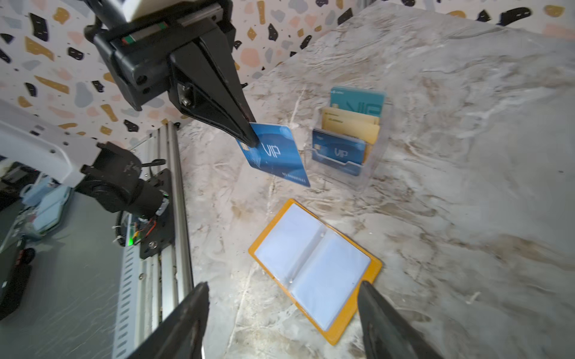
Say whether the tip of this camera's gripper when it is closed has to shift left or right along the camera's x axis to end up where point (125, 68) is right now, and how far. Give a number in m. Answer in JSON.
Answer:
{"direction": "left", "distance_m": 0.095}

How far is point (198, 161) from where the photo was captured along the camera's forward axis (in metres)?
0.481

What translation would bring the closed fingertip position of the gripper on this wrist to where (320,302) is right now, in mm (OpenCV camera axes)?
(45, 89, 147)

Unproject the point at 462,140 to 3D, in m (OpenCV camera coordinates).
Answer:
(0.261, -0.050, 0.294)

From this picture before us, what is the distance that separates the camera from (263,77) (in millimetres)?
587

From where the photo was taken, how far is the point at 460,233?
23.7 centimetres

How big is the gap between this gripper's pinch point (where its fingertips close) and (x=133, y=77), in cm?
14.6

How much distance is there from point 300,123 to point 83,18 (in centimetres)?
52.0

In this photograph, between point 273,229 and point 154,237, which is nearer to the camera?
point 273,229

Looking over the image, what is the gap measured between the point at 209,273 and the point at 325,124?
0.292 meters

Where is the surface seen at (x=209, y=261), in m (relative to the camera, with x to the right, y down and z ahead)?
(-0.121, 0.130, 0.329)

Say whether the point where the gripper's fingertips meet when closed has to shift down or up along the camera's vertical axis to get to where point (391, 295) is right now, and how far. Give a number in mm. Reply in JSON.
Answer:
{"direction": "down", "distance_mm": 75}

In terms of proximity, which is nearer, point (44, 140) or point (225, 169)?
point (44, 140)

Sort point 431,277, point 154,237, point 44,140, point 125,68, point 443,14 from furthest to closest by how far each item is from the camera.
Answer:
point 443,14
point 154,237
point 44,140
point 431,277
point 125,68

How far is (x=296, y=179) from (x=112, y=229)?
0.495 m

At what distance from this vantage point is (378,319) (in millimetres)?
73

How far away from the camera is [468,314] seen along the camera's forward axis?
20.1cm

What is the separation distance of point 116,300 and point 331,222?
0.387 meters

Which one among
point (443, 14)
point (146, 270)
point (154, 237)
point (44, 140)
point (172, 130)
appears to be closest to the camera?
point (44, 140)

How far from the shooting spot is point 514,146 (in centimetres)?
26.7

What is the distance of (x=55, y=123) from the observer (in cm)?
52.6

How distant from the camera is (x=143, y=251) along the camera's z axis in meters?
0.374

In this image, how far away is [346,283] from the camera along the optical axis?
243 mm

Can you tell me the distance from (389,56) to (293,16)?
1.035 feet

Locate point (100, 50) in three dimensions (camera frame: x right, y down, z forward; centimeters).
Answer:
(-11.1, -7.2, 12.2)

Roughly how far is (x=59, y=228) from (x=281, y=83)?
68.2cm

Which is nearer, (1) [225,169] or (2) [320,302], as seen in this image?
(2) [320,302]
